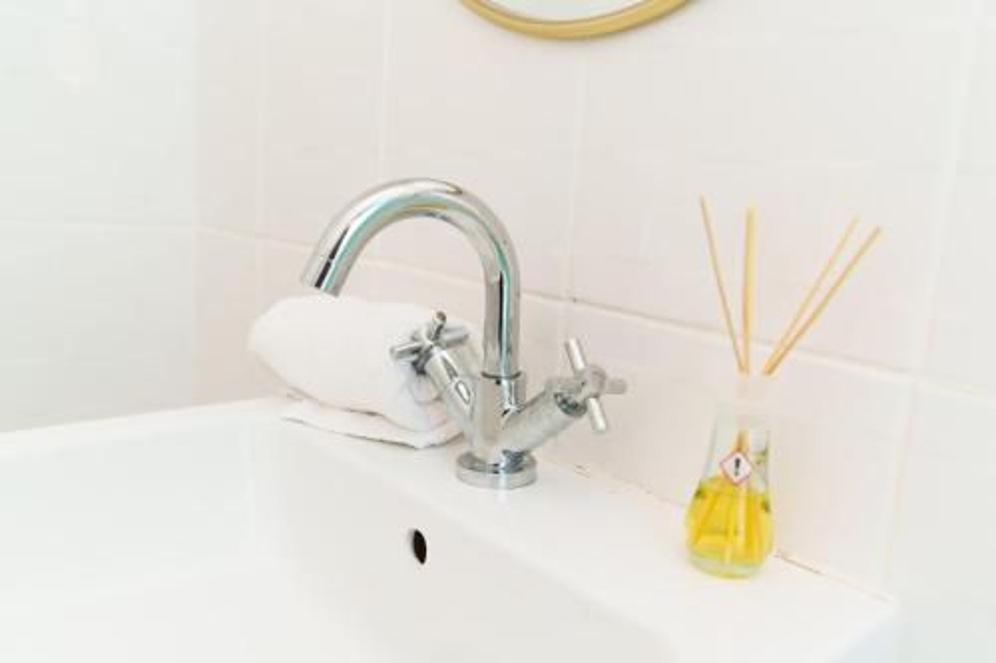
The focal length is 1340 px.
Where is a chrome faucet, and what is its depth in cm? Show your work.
Pixel: (449, 347)
Edges: (373, 192), (540, 442)
Size in pixels = √((540 − 373)² + (442 − 192)²) = 301 px
Actual size ≈ 18.2 cm
Distance from the camera = focal length × actual size ÷ size in pixels = 1340 × 18.2 ÷ 301 = 81.0 cm
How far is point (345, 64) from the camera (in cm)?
103.6
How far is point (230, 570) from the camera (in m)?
0.895
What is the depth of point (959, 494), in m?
0.673
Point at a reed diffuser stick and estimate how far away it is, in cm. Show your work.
Pixel: (720, 281)
Edges: (700, 198), (740, 371)
Size in pixels = √((740 − 700)² + (371 − 198)²) = 178 px
Actual size ≈ 10.1 cm
Distance from the camera = focal length × actual size ÷ size in pixels = 1340 × 10.1 ÷ 178 = 76.0 cm
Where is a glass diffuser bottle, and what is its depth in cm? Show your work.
Pixel: (734, 490)
Edges: (724, 576), (747, 377)
Size in pixels = √((747 − 724)² + (576 − 377)²) = 200 px
Actual size ≈ 10.6 cm
Distance from the camera = focal length × actual size ÷ size in pixels = 1340 × 10.6 ÷ 200 = 71.0 cm
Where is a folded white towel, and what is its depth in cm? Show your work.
Pixel: (351, 363)
Edges: (265, 313), (453, 427)
Size in pixels = √((453 − 265)² + (427 − 313)²) = 220 px
Actual size ≈ 14.7 cm
Distance from the camera = focal length × actual size ÷ size in pixels = 1340 × 14.7 ÷ 220 = 89.5 cm
